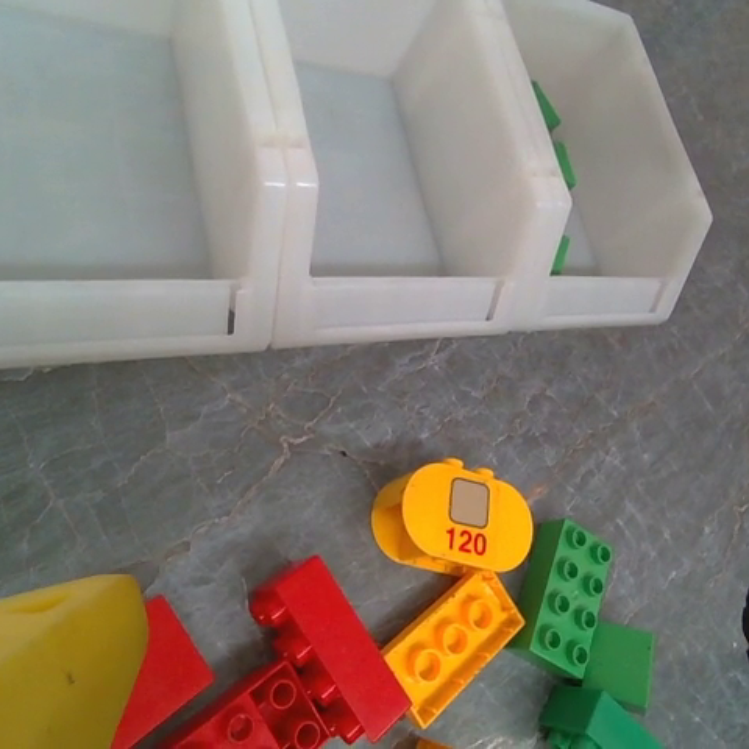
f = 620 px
<question>In a horizontally flipped copy of this photo, which side would the green lego @ (562, 592) be on compared with the red lego @ (358, 695), left or right?</question>
<answer>left</answer>
<question>Would moving the red lego @ (358, 695) rightward in the camera view bring it horizontally closer to the green lego @ (562, 592)?</question>
<answer>yes</answer>
